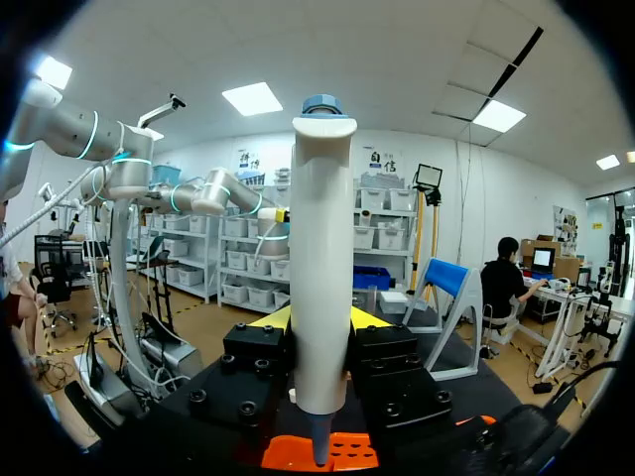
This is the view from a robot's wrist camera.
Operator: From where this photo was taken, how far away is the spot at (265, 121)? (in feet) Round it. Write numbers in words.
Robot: Nine feet
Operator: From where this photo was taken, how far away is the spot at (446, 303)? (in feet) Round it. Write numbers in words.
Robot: Eight feet
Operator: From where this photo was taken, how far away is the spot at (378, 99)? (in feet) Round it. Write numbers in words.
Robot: Six feet
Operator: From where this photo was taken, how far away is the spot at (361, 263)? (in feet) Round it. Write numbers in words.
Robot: Nine feet
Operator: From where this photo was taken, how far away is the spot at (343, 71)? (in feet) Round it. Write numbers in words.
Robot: Five feet
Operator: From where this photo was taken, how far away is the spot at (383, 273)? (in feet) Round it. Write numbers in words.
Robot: Eight feet
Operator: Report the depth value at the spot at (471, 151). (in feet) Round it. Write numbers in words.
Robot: Eight feet
